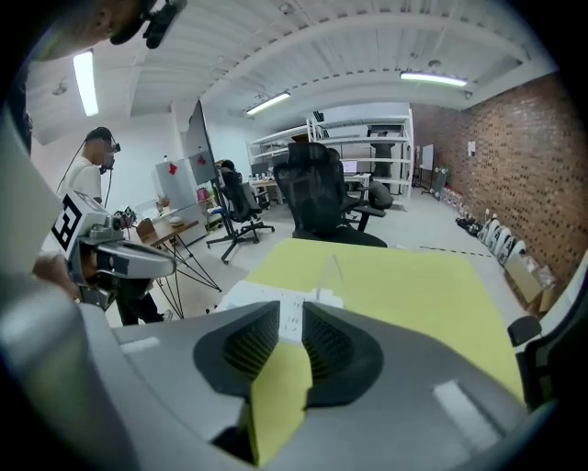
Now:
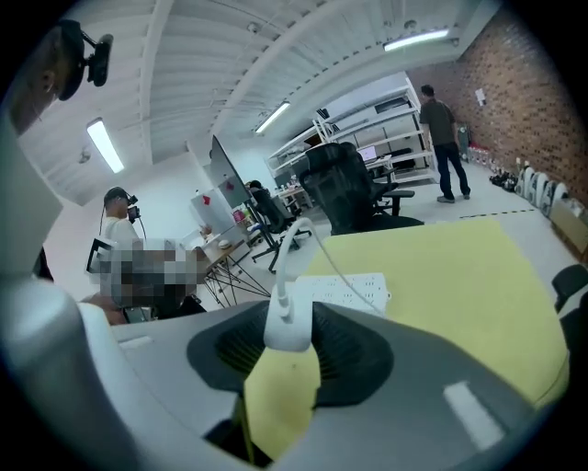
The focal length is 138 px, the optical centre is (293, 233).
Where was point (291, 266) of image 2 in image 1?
[244, 259]
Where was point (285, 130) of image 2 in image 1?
[276, 120]
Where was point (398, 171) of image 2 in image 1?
[372, 191]
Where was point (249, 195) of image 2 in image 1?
[217, 174]
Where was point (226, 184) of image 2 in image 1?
[198, 157]
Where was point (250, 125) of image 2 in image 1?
[243, 104]
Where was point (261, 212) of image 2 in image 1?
[226, 195]
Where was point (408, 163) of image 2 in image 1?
[383, 186]
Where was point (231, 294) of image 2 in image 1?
[173, 280]
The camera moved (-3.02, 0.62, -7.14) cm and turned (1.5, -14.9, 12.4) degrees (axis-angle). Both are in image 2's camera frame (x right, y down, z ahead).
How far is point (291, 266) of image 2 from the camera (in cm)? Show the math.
In image 1: (244, 259)
Lens distortion: small
With the camera's turn undone = (244, 259) rotated by (-1.5, 14.9, -12.4) degrees = (288, 267)
Disparity in x = 288 - 291 = -3 px, too small to triangulate
Estimated depth: about 179.6 cm
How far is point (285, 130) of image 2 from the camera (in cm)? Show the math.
In image 1: (276, 120)
Lens distortion: too large to triangulate
Estimated depth: about 375.4 cm
